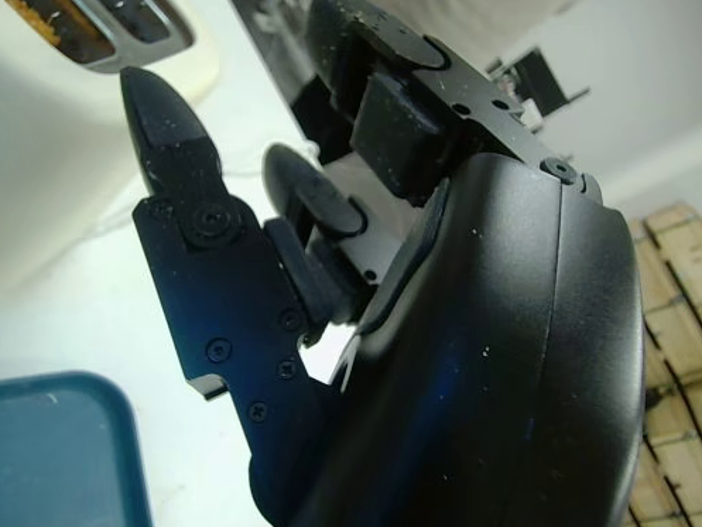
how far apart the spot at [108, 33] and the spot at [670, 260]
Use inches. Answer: 131.6 in
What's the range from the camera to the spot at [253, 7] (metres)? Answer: 2.260 m
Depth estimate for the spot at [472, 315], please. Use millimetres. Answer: 59 mm
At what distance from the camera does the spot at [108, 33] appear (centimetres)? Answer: 15.7 cm
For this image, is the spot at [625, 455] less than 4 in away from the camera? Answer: Yes
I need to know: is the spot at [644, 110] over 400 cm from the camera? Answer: No
